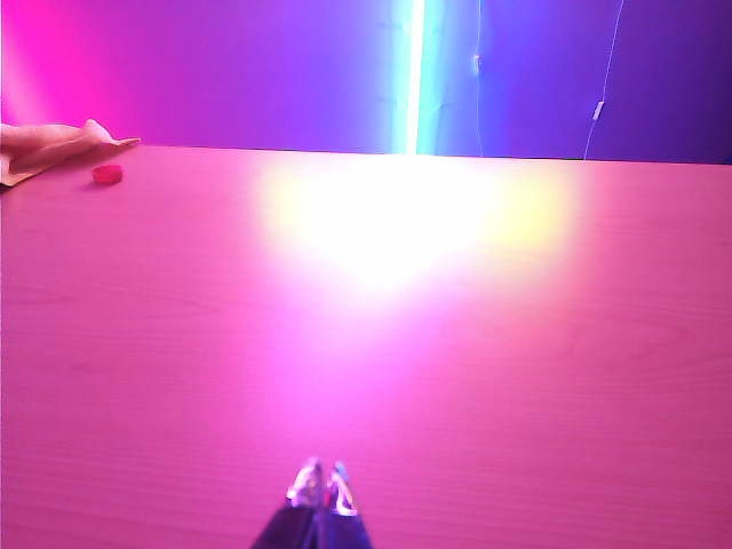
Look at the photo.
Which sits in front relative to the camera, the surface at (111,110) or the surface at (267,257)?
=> the surface at (267,257)
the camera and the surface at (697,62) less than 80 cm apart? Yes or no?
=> no
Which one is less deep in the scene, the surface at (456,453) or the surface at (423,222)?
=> the surface at (456,453)
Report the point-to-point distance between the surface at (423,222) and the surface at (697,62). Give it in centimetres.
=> 158.7 cm
